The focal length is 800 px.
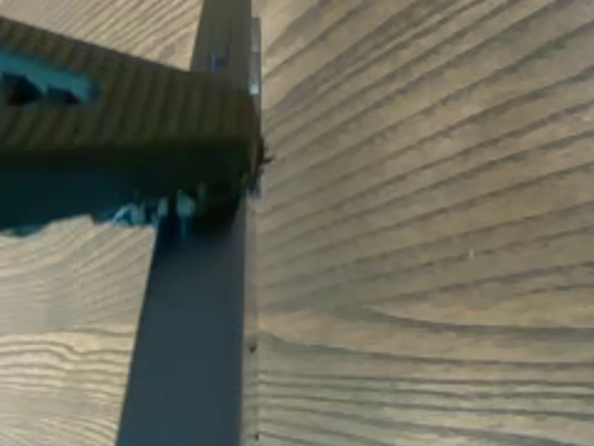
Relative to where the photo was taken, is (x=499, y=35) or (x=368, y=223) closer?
(x=499, y=35)

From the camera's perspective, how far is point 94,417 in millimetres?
440

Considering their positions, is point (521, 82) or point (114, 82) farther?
point (521, 82)

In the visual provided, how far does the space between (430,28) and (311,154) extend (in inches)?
2.57

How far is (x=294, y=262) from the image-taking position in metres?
0.29

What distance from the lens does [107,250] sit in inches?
16.24

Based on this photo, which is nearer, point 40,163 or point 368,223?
point 40,163

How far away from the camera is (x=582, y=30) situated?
0.20m

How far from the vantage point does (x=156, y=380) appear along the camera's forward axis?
0.07m

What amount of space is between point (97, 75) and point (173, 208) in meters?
0.01

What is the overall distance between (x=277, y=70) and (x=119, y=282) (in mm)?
163

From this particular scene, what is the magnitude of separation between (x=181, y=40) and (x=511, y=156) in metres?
0.17

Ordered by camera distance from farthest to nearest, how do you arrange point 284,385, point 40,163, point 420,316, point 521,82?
point 284,385, point 420,316, point 521,82, point 40,163

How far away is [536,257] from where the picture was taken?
0.21 m

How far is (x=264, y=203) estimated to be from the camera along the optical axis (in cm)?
30.4

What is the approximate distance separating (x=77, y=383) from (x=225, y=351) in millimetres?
414

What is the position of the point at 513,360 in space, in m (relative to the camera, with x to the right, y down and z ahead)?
(0.060, 0.038, 0.219)

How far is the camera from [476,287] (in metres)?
0.23

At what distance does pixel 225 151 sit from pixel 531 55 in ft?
0.51

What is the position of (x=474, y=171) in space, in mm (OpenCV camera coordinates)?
(50, -14, 226)

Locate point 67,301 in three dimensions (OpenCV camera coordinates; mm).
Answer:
(-131, 46, 459)

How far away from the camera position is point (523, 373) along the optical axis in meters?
0.22

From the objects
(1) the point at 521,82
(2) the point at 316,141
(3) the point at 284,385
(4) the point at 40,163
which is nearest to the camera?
(4) the point at 40,163
